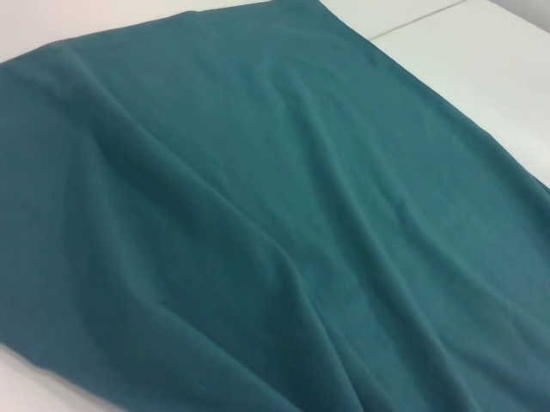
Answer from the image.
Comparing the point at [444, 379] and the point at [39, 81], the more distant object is the point at [39, 81].
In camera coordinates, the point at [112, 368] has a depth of 272 mm.
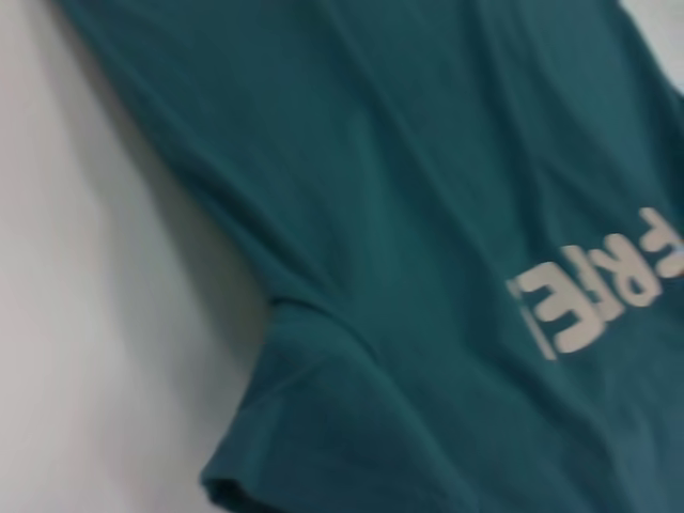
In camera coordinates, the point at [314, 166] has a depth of 367 mm.
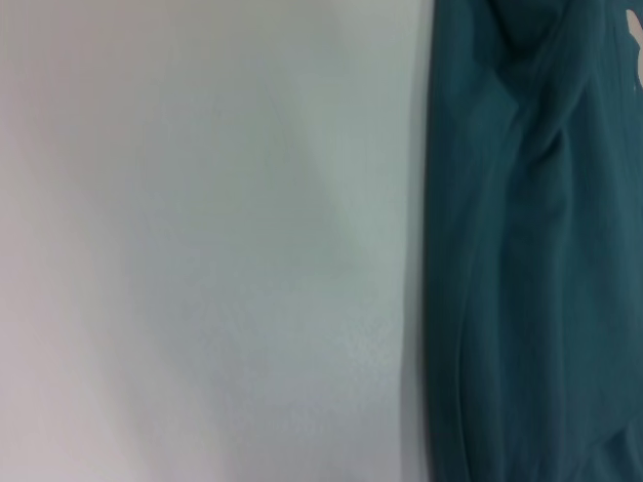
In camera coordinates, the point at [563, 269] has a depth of 237 mm.
